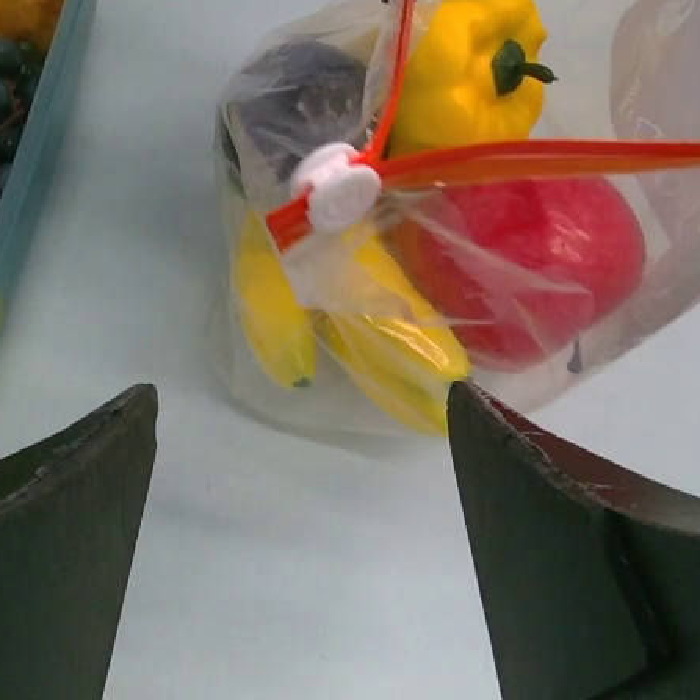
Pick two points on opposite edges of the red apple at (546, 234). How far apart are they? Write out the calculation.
True size ≈ 7.4 cm
Edge pixels: (441, 314), (613, 185)
Size in the image = √((613 - 441)² + (314 - 185)²) = 215 px
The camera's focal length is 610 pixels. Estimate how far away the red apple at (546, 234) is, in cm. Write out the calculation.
Distance = focal length × true size / size in the image = 610 × 7.4 / 215 = 21.0 cm
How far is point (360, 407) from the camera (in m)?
0.307
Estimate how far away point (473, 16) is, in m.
0.232
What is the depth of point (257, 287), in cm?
24.9
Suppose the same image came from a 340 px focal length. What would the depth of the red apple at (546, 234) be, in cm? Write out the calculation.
Distance = focal length × true size / size in the image = 340 × 7.4 / 215 = 11.7 cm
